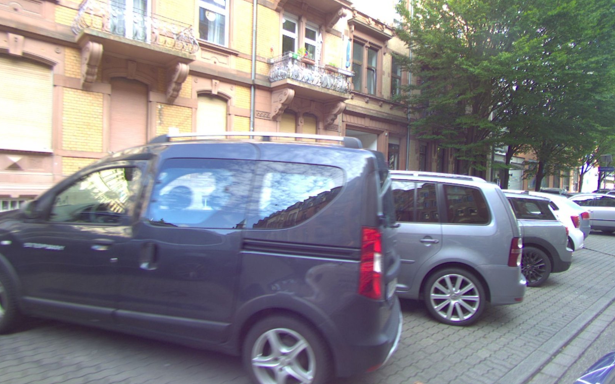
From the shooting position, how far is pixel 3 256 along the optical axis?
3179 mm

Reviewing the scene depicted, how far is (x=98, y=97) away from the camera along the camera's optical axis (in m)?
10.1

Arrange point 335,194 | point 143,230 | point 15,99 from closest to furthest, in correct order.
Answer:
point 335,194 → point 143,230 → point 15,99

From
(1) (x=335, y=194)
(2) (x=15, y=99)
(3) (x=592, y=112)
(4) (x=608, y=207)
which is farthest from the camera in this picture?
(3) (x=592, y=112)

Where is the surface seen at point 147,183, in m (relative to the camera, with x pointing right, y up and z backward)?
(-1.26, 0.06, -2.93)

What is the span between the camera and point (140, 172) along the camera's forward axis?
2.95 m

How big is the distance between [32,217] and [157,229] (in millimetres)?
1109

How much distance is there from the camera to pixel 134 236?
283 cm

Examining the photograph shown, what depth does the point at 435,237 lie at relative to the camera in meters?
4.35

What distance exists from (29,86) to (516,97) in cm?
1693

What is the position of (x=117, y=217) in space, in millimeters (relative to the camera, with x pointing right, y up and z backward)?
(-1520, -200, -2949)

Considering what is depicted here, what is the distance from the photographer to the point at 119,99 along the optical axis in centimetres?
1062

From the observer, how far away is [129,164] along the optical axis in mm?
3043

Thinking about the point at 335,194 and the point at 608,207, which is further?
the point at 608,207

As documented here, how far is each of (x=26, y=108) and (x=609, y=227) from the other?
18501 mm

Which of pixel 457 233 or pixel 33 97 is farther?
pixel 33 97

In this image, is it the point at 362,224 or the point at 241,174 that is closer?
the point at 241,174

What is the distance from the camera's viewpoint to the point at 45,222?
3.08 m

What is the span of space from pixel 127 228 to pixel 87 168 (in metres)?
0.72

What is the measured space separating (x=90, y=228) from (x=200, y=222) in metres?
1.03

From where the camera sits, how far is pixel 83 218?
3265mm

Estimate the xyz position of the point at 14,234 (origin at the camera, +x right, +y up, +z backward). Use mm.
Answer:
(-2539, -360, -3146)

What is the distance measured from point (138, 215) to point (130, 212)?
0.09 m
